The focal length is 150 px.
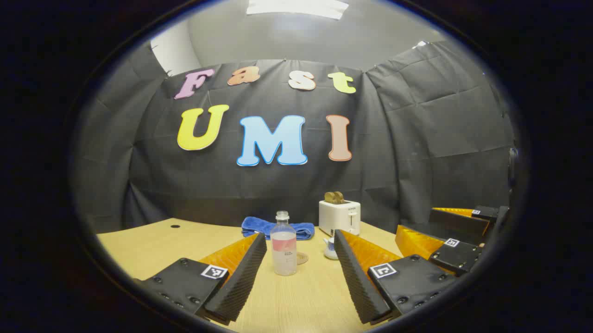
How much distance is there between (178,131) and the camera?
2.346 feet

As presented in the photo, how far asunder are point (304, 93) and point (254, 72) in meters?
0.45

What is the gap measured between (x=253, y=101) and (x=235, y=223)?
80.8 centimetres

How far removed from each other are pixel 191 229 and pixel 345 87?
1380 mm

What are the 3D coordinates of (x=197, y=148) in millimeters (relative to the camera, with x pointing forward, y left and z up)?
(712, 579, 135)

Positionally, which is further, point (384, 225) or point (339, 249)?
point (384, 225)

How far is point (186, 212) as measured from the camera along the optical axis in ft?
2.25

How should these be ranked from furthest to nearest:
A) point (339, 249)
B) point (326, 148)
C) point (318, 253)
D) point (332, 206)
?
1. point (326, 148)
2. point (332, 206)
3. point (318, 253)
4. point (339, 249)

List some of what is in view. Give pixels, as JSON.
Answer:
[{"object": "water bottle", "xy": [283, 245]}]

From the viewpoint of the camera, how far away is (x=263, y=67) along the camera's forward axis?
832mm

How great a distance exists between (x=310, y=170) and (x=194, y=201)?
2.284 feet

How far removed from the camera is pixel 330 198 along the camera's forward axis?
0.63 meters

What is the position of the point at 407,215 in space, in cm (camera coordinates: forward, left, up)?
(60.4, -59.6, -28.4)

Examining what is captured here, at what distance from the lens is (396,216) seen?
0.72 m

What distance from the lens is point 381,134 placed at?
805 mm

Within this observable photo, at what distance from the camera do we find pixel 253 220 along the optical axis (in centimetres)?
65.2

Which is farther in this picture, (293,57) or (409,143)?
(293,57)

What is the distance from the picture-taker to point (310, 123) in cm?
78.8
